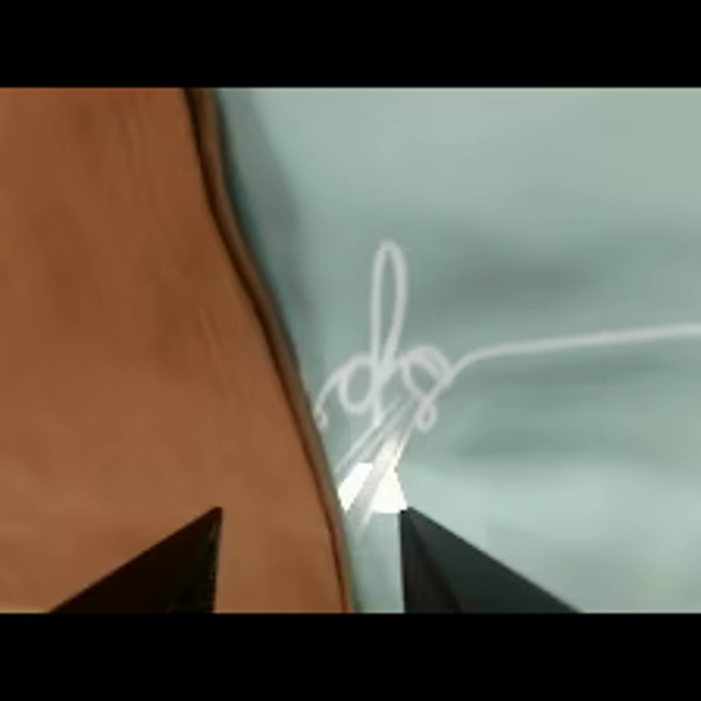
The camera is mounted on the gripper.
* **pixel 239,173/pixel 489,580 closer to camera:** pixel 489,580
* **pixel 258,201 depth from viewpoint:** 177 mm
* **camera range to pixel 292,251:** 180 mm
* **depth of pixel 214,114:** 171 mm
